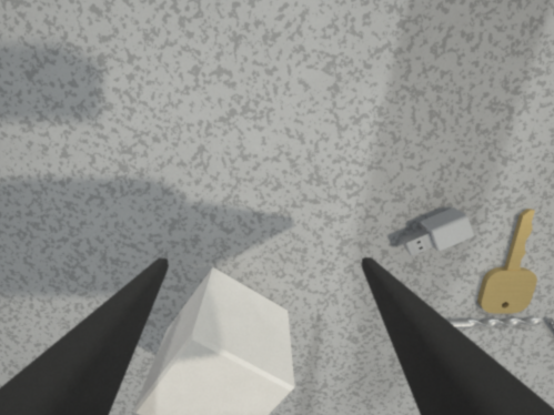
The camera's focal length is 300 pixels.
Q1. What's the horizontal offset of the cube at (220, 365) from the tool tip in this view in cm?
A1. left: 1.8

Q2. Camera frame question: should the TCP go up or down to point at the key at (512, 277)?
A2. down

Q3. In this image, how far are the gripper's fingertips from pixel (66, 218) in cm? Number only.
A3. 10.8

